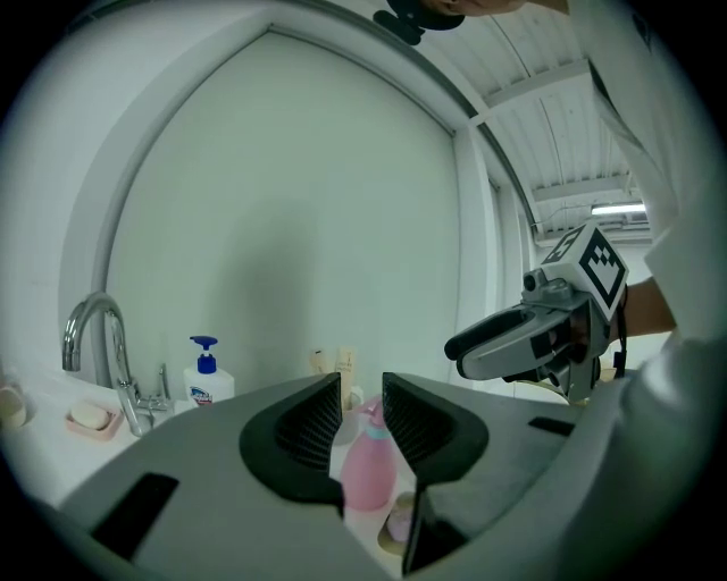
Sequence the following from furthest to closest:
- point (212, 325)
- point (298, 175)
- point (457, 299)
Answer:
point (457, 299) → point (298, 175) → point (212, 325)

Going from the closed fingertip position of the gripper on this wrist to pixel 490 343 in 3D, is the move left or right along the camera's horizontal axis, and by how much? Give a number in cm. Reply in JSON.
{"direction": "right", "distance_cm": 9.4}

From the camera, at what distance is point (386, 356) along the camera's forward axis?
68.3 cm

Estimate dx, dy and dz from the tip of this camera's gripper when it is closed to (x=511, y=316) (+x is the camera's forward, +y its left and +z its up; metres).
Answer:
(0.044, -0.155, 0.025)

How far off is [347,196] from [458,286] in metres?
0.850

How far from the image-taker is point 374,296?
25.55 inches

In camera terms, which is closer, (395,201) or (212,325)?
(212,325)

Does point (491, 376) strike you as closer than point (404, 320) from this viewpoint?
Yes

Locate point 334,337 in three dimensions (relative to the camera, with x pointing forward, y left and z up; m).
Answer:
(0.560, 0.097, -0.160)

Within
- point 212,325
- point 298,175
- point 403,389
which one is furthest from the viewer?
point 298,175

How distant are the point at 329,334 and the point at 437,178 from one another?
1.108m

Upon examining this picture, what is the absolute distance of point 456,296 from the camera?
3.252ft

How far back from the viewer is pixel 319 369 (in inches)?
13.41

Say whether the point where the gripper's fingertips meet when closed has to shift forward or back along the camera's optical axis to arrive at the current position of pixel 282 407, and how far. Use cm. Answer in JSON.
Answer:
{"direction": "back", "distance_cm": 5.1}

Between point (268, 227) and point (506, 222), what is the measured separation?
2.289m

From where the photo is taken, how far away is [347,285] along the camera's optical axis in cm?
58.8

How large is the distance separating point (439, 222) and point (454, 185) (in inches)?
18.68

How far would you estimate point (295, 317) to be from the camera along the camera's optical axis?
0.494 m

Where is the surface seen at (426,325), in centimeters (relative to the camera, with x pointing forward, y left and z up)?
(82.3, -31.6, -17.7)

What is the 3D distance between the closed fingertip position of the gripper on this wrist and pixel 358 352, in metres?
0.529

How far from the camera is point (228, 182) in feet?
1.238

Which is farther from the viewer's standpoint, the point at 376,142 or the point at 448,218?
the point at 448,218

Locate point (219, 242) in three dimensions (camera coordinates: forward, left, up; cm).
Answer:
(37.9, 39.0, 13.0)

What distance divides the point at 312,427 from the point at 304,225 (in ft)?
1.773

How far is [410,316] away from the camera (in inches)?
29.88

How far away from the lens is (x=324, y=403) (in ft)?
0.274

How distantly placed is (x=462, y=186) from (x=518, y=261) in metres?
1.084
